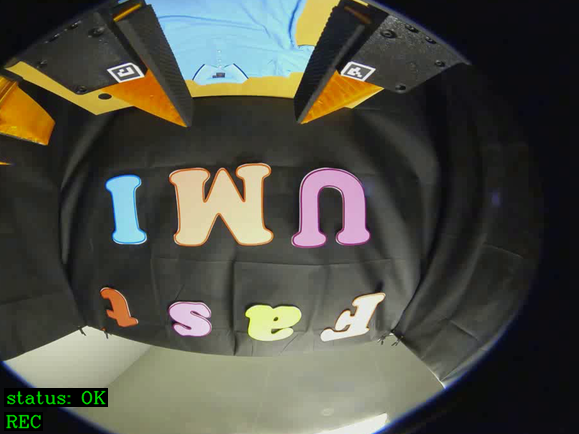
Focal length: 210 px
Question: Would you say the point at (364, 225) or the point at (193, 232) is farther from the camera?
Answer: The point at (364, 225).

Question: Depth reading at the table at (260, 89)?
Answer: 0.565 metres.

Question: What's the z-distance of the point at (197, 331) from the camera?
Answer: 0.760 metres.

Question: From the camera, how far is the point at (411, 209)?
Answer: 0.797 metres.

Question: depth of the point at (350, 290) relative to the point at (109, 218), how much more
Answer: 0.324 metres.

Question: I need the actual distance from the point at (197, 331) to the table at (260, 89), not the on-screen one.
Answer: 1.185 metres.

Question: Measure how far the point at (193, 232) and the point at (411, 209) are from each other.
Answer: 0.893 metres.

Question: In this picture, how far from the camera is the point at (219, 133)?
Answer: 0.600 metres.

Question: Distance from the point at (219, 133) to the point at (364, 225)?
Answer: 0.646 metres.

